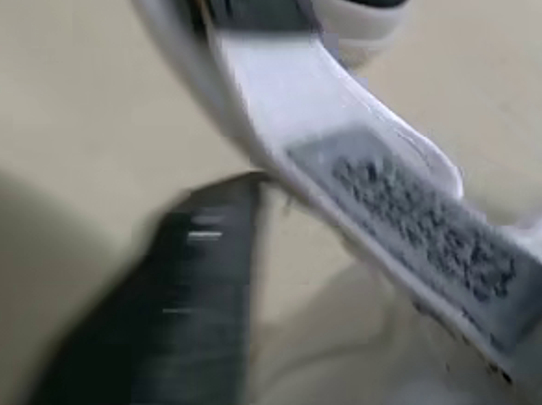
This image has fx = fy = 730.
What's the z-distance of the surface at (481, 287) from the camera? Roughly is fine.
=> 4 inches
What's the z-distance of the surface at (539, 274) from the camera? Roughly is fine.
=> 4 inches
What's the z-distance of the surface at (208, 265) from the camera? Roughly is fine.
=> 3 inches
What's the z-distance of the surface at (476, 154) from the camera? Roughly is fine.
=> 10 inches
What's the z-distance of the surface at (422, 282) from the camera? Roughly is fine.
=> 4 inches
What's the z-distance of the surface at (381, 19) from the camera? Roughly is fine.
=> 10 inches
